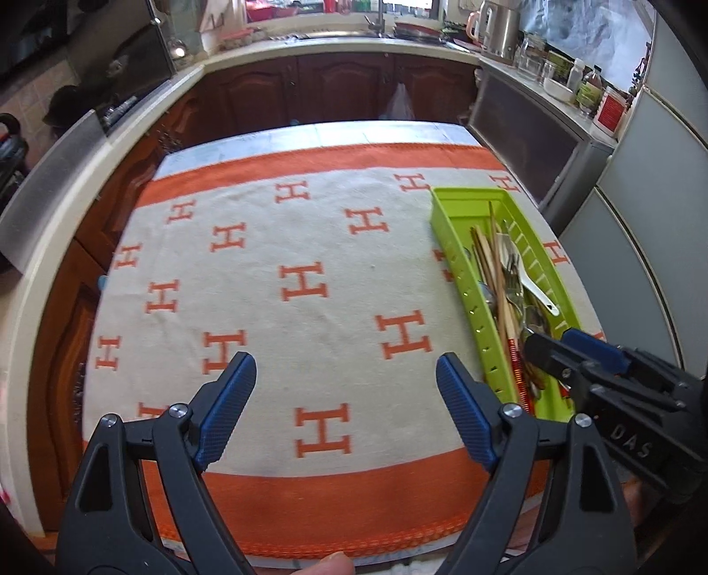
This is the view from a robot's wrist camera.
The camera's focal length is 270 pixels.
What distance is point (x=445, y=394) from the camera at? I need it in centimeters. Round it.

approximately 10 cm

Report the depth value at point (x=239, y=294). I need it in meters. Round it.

approximately 0.27 m

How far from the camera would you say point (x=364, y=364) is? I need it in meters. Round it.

approximately 0.23 m

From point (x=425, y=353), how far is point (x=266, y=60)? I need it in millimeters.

approximately 1038 mm

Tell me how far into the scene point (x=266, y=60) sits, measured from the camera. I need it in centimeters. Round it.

approximately 71 cm

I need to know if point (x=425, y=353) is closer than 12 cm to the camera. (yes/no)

no

